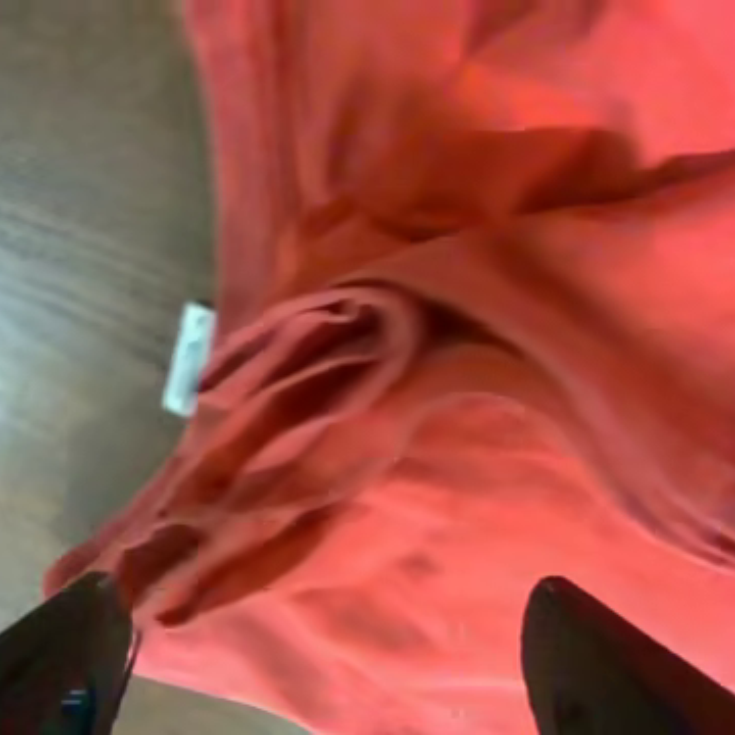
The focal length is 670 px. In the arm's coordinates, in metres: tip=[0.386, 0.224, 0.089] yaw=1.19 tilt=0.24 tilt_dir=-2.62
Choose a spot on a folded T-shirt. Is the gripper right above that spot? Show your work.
Folded T-shirt: pixel (656, 307)
Where the gripper would land: (370, 454)
Offset right in the image ≈ 0.059 m
Offset up in the image ≈ 0.032 m
Image right, in the arm's axes = (cos(yaw), sin(yaw)) = (cos(1.19), sin(1.19)) = (0.372, 0.928)
Image up, in the arm's axes = (-sin(yaw), cos(yaw)) = (-0.928, 0.372)
Move = offset right × image right + offset up × image up = 0.059 × (0.372, 0.928) + 0.032 × (-0.928, 0.372) = (-0.008, 0.067) m
Goal = tip + move = (0.386, 0.224) + (-0.008, 0.067) = (0.378, 0.291) m
Length of the move = √((-0.008)² + 0.067²) = 0.067 m
Lined up (within 0.02 m)? 0.067 ≥ 0.02, so no
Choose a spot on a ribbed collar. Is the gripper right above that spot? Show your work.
Ribbed collar: pixel (329, 350)
Where the gripper would land: (370, 454)
Offset right in the image ≈ -0.010 m
Offset up in the image ≈ 0.023 m
Image right, in the arm's axes = (cos(yaw), sin(yaw)) = (cos(1.19), sin(1.19)) = (0.372, 0.928)
Image up, in the arm's axes = (-sin(yaw), cos(yaw)) = (-0.928, 0.372)
Move = offset right × image right + offset up × image up = -0.010 × (0.372, 0.928) + 0.023 × (-0.928, 0.372) = (-0.025, -0.001) m
Goal = tip + move = (0.386, 0.224) + (-0.025, -0.001) = (0.361, 0.223) m
Length of the move = √((-0.025)² + (-0.001)²) = 0.025 m
Lined up (within 0.02 m)? 0.025 ≥ 0.02, so no
